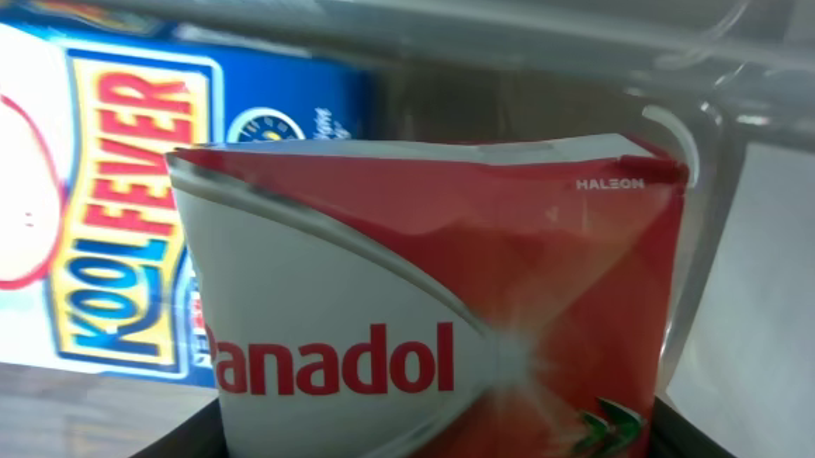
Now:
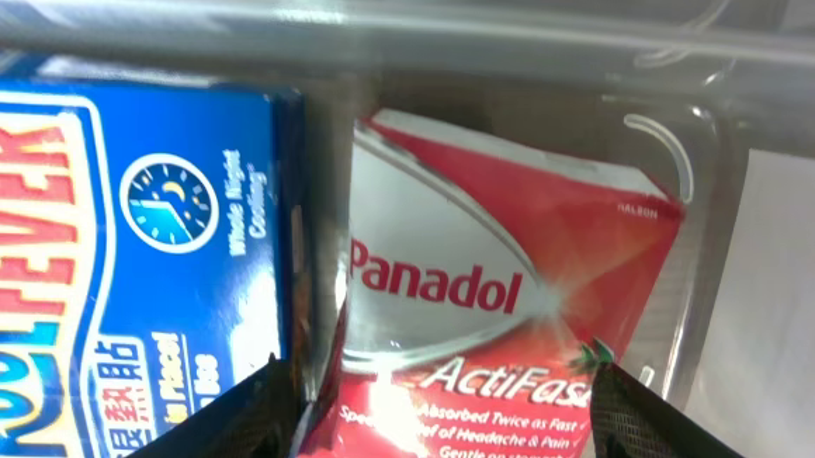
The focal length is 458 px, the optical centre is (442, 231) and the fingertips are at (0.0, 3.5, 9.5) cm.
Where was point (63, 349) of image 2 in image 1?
[169, 264]
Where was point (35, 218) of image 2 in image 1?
[160, 153]
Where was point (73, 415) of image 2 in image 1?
[170, 320]
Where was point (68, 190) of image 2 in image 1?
[188, 132]
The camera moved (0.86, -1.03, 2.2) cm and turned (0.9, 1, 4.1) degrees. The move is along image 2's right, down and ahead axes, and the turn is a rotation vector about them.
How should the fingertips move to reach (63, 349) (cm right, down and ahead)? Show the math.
In image 1: (169, 264)
Lens distortion: small
Corrected for the turn = (169, 264) rotated by (-0.9, -1, -4.1) degrees = (161, 292)
Parallax in x = 161 - 63 = 98 px
Pixels from centre = 161 - 442 = -281 px
Depth = (focal length · move right - pixels from centre · move ahead) / parallax = (458 · 0.86 - (-281) · 2.2) / 98 = (393.88 - (-618.2)) / 98 = 1012.08 / 98 = 10.3 cm
Right of the camera = (x - centre x) · depth / focal length = (63 - 442) · 10.3 / 458 = -8.5 cm
Down from the camera = (y - centre y) · depth / focal length = (349 - 231) · 10.3 / 458 = 2.7 cm
From the fingertips = (right, down, depth) - fingertips = (-8.5, 2.7, 10.3) - (0.0, 3.5, 9.5) = (-8.5, -0.8, 0.8) cm
Between the fingers? no
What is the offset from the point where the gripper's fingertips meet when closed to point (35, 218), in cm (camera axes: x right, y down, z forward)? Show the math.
In image 1: (160, 153)
Lens distortion: small
Corrected for the turn = (160, 153) rotated by (-0.9, -1, -4.1) degrees = (145, 180)
Parallax in x = 145 - 35 = 110 px
Pixels from centre = 145 - 442 = -297 px
Depth = (focal length · move right - pixels from centre · move ahead) / parallax = (458 · 0.86 - (-297) · 2.2) / 110 = (393.88 - (-653.4)) / 110 = 1047.28 / 110 = 9.5 cm
Right of the camera = (x - centre x) · depth / focal length = (35 - 442) · 9.5 / 458 = -8.4 cm
Down from the camera = (y - centre y) · depth / focal length = (218 - 231) · 9.5 / 458 = -0.3 cm
From the fingertips = (right, down, depth) - fingertips = (-8.4, -0.3, 9.5) - (0.0, 3.5, 9.5) = (-8.4, -3.8, 0.0) cm
Between the fingers? no
